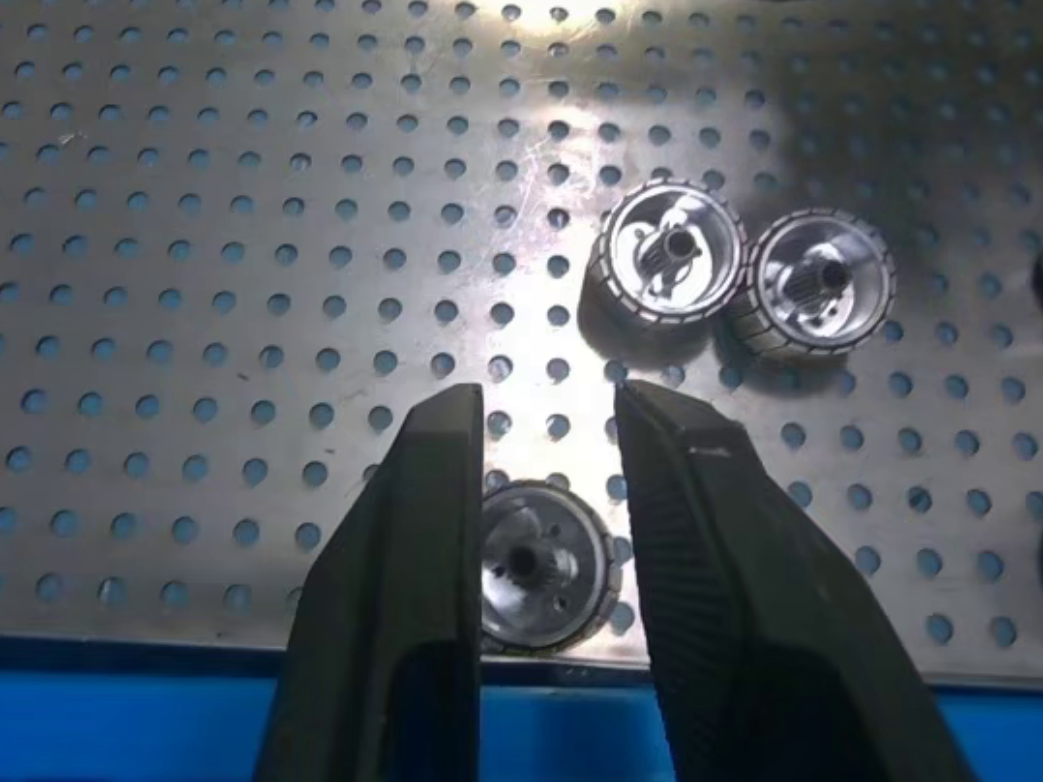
**In the real world, how wide is the faceted silver roller at (819, 279) in mm? Tell me briefly.**
Looks like 35 mm.

